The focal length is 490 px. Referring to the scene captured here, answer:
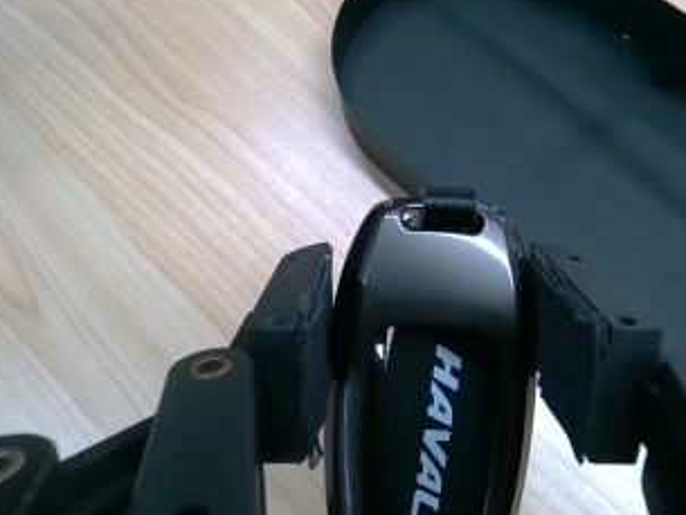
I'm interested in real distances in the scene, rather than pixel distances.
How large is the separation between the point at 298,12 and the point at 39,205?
0.575ft

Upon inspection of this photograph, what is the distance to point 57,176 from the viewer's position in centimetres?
26.9

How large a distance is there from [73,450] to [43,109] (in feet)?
0.60

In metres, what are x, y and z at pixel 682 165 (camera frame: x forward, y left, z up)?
(0.229, -0.171, 0.046)

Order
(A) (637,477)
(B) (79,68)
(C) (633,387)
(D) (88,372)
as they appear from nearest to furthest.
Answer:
(C) (633,387) < (A) (637,477) < (D) (88,372) < (B) (79,68)

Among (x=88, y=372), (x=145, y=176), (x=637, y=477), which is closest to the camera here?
(x=637, y=477)

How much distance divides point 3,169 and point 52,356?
10.9cm

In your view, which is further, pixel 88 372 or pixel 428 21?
pixel 428 21

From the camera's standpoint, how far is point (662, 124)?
0.24 metres

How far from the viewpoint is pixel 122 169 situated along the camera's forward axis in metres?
0.27

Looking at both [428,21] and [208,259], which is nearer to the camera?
[208,259]

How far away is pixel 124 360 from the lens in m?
0.23

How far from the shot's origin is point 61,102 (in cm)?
28.4

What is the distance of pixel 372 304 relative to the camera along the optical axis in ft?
0.27

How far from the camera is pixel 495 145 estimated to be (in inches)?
9.65

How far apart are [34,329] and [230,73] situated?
0.535 ft

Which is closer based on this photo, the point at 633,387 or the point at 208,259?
the point at 633,387

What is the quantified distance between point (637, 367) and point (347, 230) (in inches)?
7.22

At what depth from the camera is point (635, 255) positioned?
21.9 centimetres

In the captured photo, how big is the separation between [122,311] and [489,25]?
0.24 m

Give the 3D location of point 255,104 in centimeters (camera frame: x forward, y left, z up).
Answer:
(27.0, 4.7, 8.3)

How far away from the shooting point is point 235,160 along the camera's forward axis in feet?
0.85

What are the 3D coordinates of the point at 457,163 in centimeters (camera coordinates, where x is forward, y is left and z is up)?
(24.4, -5.9, 4.8)
